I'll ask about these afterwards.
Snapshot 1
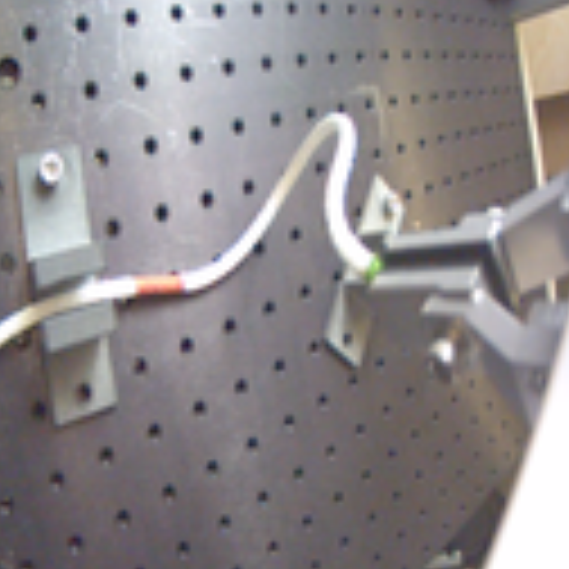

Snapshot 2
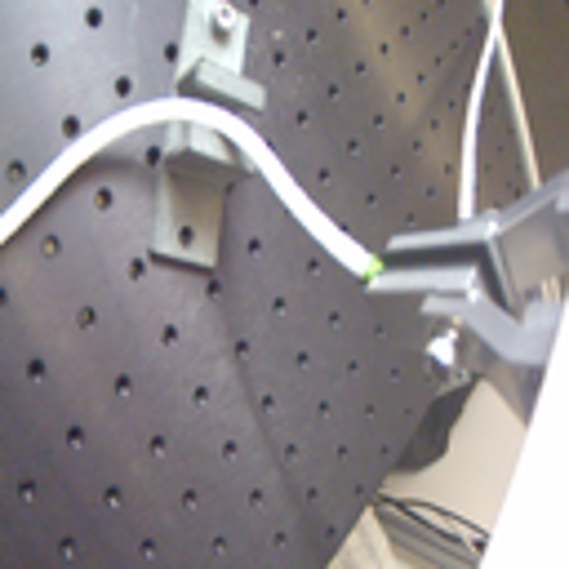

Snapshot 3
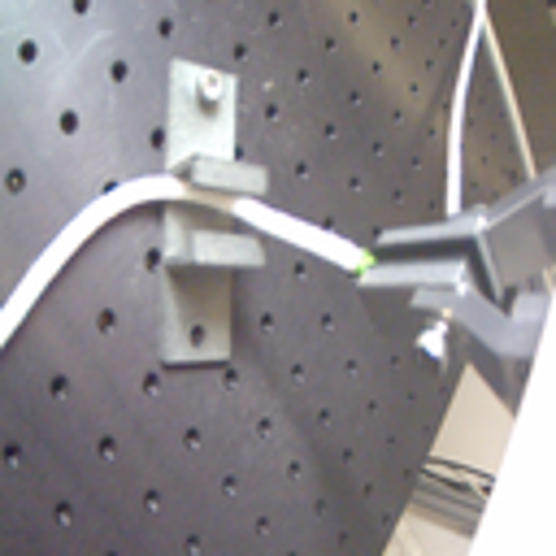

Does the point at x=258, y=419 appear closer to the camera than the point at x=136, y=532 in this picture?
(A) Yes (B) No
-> (B)
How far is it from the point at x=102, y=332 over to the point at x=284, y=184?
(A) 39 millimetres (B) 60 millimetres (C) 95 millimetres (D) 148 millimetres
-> (C)
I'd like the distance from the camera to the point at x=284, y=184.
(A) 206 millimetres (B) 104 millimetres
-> (A)
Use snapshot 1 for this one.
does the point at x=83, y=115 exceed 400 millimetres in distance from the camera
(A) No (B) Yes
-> (A)
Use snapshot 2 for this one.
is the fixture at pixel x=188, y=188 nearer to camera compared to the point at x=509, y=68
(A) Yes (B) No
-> (A)
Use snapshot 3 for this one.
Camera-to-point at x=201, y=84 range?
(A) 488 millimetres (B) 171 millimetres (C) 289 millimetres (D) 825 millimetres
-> (B)
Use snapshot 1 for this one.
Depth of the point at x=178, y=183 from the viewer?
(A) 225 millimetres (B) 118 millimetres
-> (A)
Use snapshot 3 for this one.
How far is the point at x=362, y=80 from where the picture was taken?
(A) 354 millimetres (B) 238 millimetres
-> (B)
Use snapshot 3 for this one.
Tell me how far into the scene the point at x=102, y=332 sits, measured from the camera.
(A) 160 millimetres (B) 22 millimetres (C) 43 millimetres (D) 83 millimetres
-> (A)
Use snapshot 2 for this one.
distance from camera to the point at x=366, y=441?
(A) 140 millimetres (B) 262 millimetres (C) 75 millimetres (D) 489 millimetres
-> (B)
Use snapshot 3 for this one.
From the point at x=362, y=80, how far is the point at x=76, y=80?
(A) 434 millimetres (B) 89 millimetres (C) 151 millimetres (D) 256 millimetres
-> (C)
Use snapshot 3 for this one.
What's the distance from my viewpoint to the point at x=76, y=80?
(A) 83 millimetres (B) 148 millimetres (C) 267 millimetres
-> (B)
